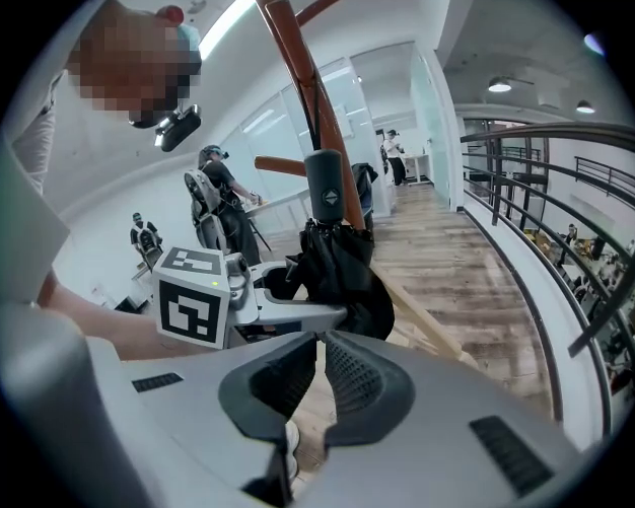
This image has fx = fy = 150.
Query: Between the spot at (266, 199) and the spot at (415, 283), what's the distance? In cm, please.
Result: 314.6cm.
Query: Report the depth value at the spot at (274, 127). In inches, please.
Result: 85.4in.
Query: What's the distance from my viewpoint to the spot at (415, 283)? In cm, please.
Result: 100.0cm.
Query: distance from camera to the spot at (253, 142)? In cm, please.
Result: 249.3cm.
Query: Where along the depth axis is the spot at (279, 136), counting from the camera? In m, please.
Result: 2.228m.
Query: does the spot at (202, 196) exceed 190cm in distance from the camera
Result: No.
